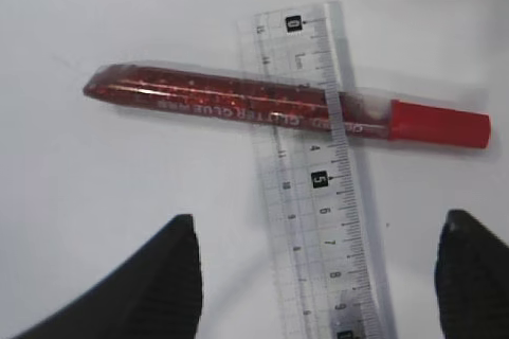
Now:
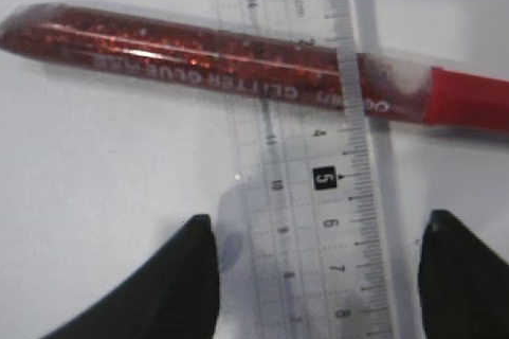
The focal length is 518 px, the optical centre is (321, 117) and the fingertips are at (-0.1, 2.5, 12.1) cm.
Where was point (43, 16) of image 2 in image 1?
[121, 73]
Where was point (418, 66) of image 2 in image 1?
[382, 99]
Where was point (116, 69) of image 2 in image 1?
[173, 109]
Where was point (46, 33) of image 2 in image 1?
[123, 85]
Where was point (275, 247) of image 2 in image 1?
[286, 229]
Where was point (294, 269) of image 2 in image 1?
[300, 244]
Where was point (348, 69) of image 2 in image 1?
[333, 103]
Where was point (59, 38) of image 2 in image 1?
[132, 88]
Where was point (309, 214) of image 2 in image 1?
[310, 205]
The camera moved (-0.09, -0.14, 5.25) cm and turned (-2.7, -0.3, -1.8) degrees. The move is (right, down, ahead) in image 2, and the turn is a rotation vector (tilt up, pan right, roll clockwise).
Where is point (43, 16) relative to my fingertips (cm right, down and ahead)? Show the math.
Match in image 1: (121, 73)
Lens distortion: small
Without the rotation = (121, 73) rotated by (2.7, 0.3, 1.8) degrees = (125, 42)
Shift in x = 125 - 43 = 82 px
Pixels from centre = 125 - 321 = -196 px
Depth = (focal length × move right - pixels from centre × move ahead) / shift = (518 × (-0.09) - (-196) × 5.25) / 82 = (-46.62 - (-1029)) / 82 = 982.38 / 82 = 12.0 cm
Right of the camera = (x - centre x) × depth / focal length = (43 - 321) × 12.0 / 518 = -6.4 cm
Down from the camera = (y - centre y) × depth / focal length = (16 - 117) × 12.0 / 518 = -2.3 cm
Offset = (right, down, depth) - fingertips = (-6.4, -2.3, 12.0) - (-0.1, 2.5, 12.1) = (-6.3, -4.8, -0.1) cm
Between the fingers? no
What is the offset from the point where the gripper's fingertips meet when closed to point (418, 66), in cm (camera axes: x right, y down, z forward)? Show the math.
Match in image 1: (382, 99)
Lens distortion: small
Without the rotation = (382, 99) rotated by (2.7, 0.3, 1.8) degrees = (386, 76)
Shift in x = 386 - 418 = -32 px
Pixels from centre = 386 - 321 = 65 px
Depth = (focal length × move right - pixels from centre × move ahead) / shift = (518 × (-0.09) - 65 × 5.25) / (-32) = (-46.62 - 341.25) / (-32) = -387.87 / (-32) = 12.1 cm
Right of the camera = (x - centre x) × depth / focal length = (418 - 321) × 12.1 / 518 = 2.3 cm
Down from the camera = (y - centre y) × depth / focal length = (66 - 117) × 12.1 / 518 = -1.2 cm
Offset = (right, down, depth) - fingertips = (2.3, -1.2, 12.1) - (-0.1, 2.5, 12.1) = (2.4, -3.7, 0.0) cm
Between the fingers? no
